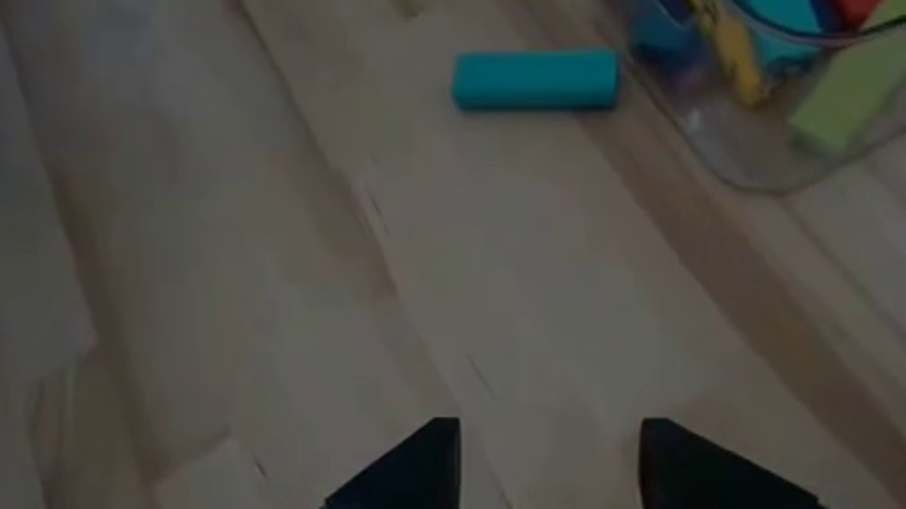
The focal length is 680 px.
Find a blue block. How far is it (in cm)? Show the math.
Position in the image: (506, 78)
Edges: (453, 82), (618, 77)
Size in pixels = sqrt((618 - 453)^2 + (82 - 77)^2) = 165 px
Physical size: about 7.6 cm
Distance from the camera = focal length * physical size / size in pixels = 680 * 7.6 / 165 = 31.3 cm
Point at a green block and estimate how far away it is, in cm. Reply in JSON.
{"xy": [871, 67], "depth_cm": 26.9}
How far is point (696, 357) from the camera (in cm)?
26.9
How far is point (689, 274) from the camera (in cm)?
28.1
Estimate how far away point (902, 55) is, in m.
0.267
